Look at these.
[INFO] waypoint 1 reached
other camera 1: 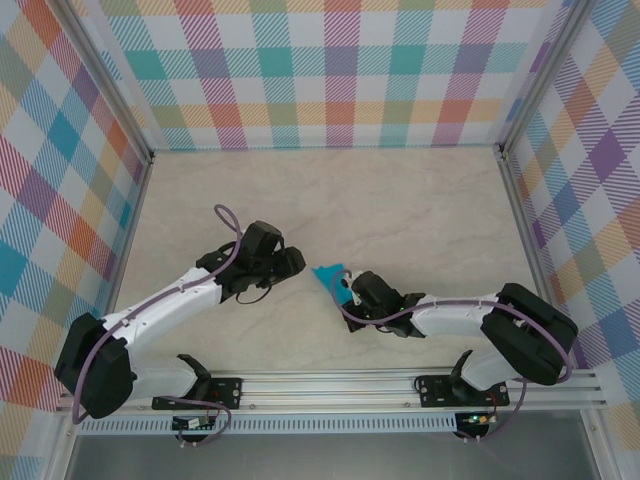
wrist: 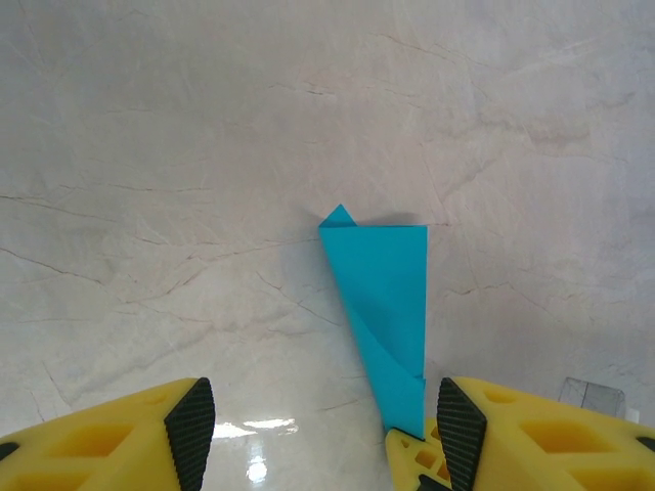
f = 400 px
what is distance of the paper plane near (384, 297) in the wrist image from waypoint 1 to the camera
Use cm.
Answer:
24.8
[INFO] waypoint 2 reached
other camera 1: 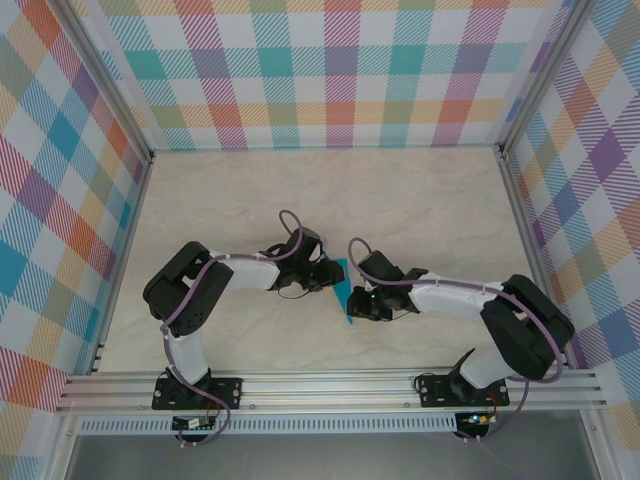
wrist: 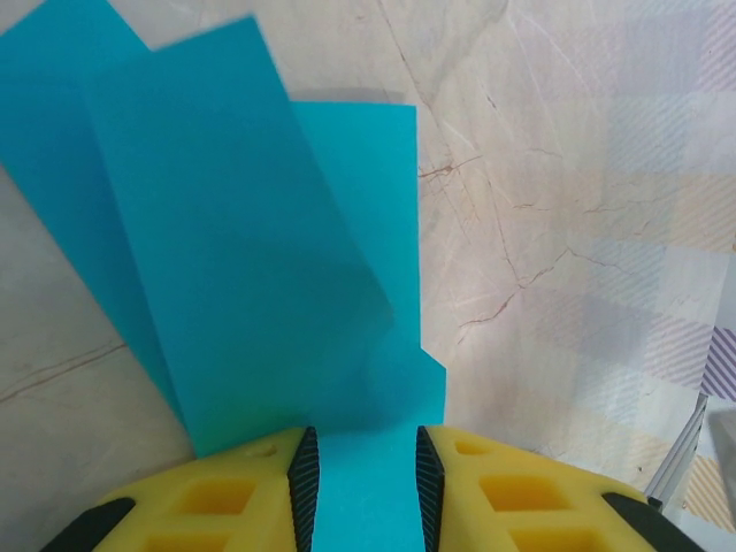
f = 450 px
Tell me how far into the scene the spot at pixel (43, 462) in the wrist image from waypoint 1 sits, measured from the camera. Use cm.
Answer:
5.8
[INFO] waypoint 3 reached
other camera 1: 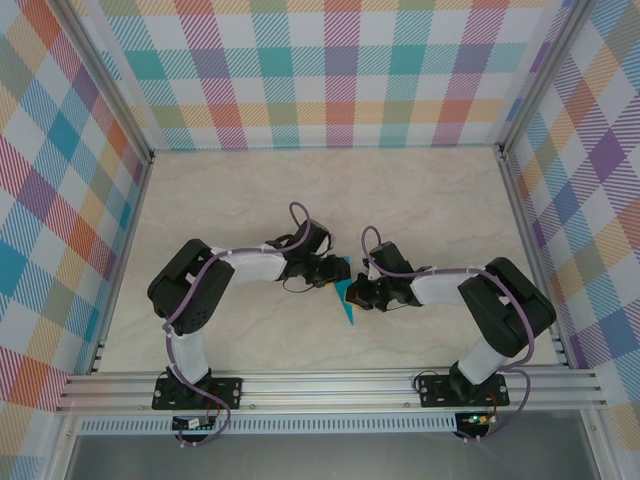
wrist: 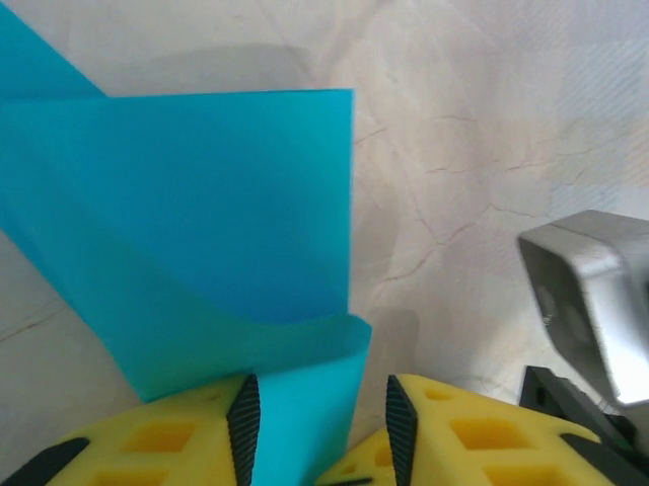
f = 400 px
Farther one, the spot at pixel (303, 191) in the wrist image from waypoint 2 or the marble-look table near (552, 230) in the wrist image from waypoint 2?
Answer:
marble-look table near (552, 230) in the wrist image from waypoint 2
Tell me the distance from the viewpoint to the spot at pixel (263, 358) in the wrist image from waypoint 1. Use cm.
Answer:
21.2
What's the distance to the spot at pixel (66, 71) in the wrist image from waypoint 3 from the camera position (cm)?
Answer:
6.3
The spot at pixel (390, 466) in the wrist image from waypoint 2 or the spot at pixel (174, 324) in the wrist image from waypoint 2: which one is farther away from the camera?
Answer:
spot at pixel (390, 466) in the wrist image from waypoint 2
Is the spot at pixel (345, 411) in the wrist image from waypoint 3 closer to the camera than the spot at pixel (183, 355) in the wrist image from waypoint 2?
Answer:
nope
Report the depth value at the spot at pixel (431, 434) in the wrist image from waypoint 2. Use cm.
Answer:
8.3
